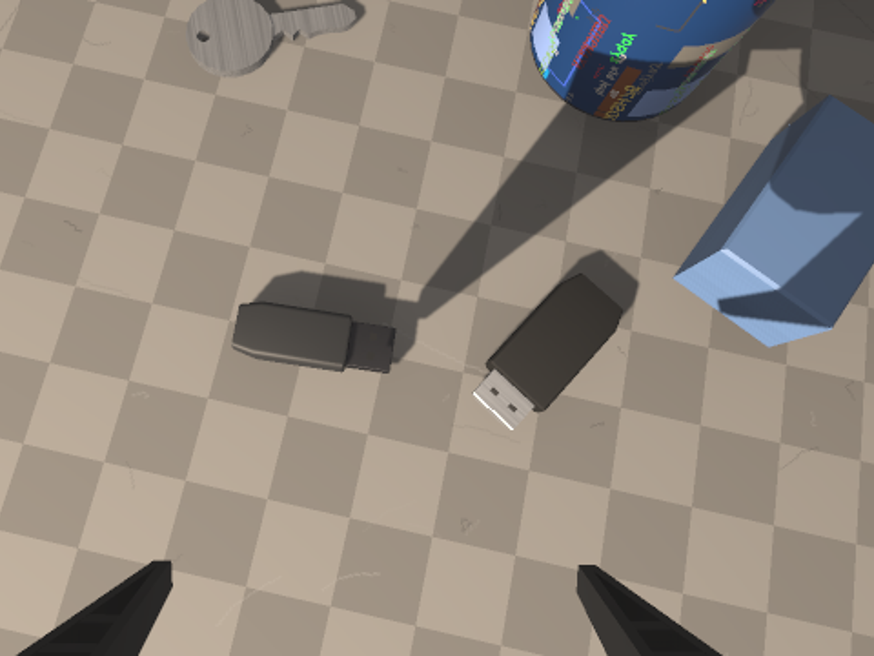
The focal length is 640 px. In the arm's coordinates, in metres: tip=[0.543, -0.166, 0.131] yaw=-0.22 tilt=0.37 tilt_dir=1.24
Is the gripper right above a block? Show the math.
Block: at (805, 225)
Going straight down, the gripper lands at: (366, 543)
Gap right in the image ≈ 0.108 m
Gap up in the image ≈ 0.080 m
Image right, in the arm's axes = (cos(yaw), sin(yaw)) = (cos(-0.22), sin(-0.22)) = (0.976, -0.218)
Image up, in the arm's axes = (-sin(yaw), cos(yaw)) = (0.218, 0.976)
Move = gap right × image right + gap up × image up = 0.108 × (0.976, -0.218) + 0.080 × (0.218, 0.976) = (0.123, 0.055) m
New position = tip + move = (0.543, -0.166) + (0.123, 0.055) = (0.666, -0.111) m
Length of the move = √(0.123² + 0.055²) = 0.135 m
Lined up (within 0.02 m)? 0.135 ≥ 0.02, so no
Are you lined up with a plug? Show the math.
Plug: at (312, 338)
Going straight down, the gripper lands at: (366, 543)
Gap right in the image ≈ -0.015 m
Gap up in the image ≈ 0.052 m
Image right, in the arm's axes = (cos(yaw), sin(yaw)) = (cos(-0.22), sin(-0.22)) = (0.976, -0.218)
Image up, in the arm's axes = (-sin(yaw), cos(yaw)) = (0.218, 0.976)
Move = gap right × image right + gap up × image up = -0.015 × (0.976, -0.218) + 0.052 × (0.218, 0.976) = (-0.003, 0.054) m
New position = tip + move = (0.543, -0.166) + (-0.003, 0.054) = (0.540, -0.112) m
Length of the move = √((-0.003)² + 0.054²) = 0.054 m
Lined up (within 0.02 m)? 0.054 ≥ 0.02, so no
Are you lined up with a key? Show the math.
Key: at (254, 31)
Going straight down, the gripper lands at: (366, 543)
Gap right in the image ≈ -0.035 m
Gap up in the image ≈ 0.147 m
Image right, in the arm's axes = (cos(yaw), sin(yaw)) = (cos(-0.22), sin(-0.22)) = (0.976, -0.218)
Image up, in the arm's axes = (-sin(yaw), cos(yaw)) = (0.218, 0.976)
Move = gap right × image right + gap up × image up = -0.035 × (0.976, -0.218) + 0.147 × (0.218, 0.976) = (-0.002, 0.151) m
New position = tip + move = (0.543, -0.166) + (-0.002, 0.151) = (0.541, -0.015) m
Length of the move = √((-0.002)² + 0.151²) = 0.151 m
Lined up (within 0.02 m)? 0.151 ≥ 0.02, so no
